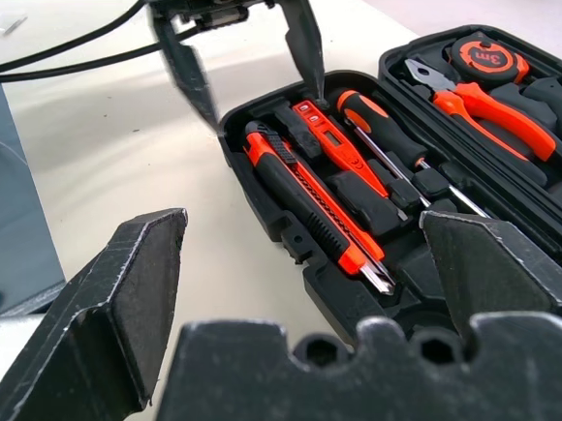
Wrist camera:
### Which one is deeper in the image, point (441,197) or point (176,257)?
Point (441,197).

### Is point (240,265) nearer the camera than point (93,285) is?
Nope.

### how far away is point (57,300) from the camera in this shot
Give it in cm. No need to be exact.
~6cm.

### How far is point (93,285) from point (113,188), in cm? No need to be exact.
~24cm.

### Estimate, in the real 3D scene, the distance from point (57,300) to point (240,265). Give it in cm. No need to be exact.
~19cm.

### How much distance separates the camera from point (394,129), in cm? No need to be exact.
~28cm.

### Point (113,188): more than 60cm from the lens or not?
Nope.

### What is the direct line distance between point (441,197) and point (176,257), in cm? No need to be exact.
~20cm.

